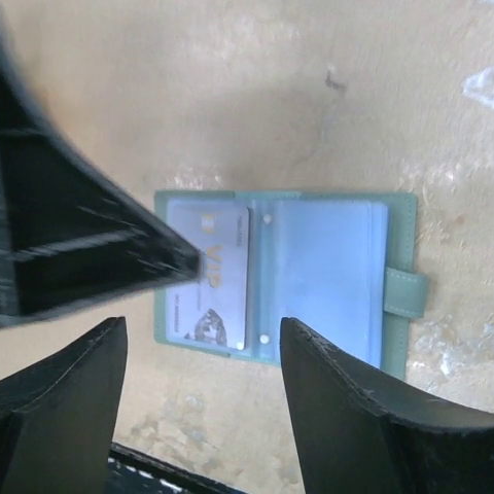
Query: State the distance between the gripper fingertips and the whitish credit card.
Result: roughly 0.134 meters
